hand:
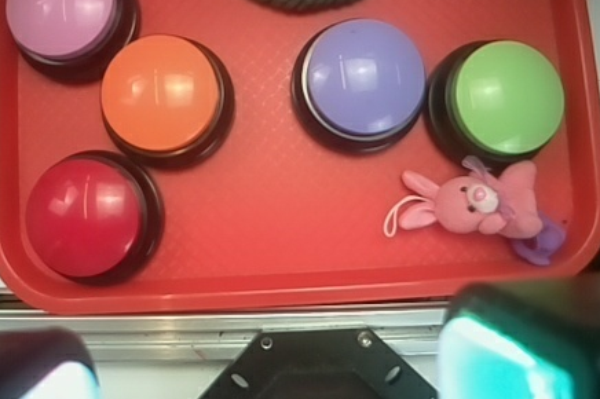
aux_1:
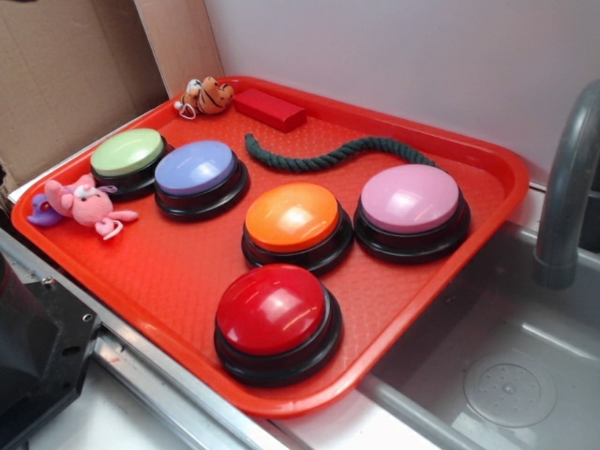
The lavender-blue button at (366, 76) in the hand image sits 27.2 cm from the camera.
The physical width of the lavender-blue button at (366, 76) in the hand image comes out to 7.5 cm.
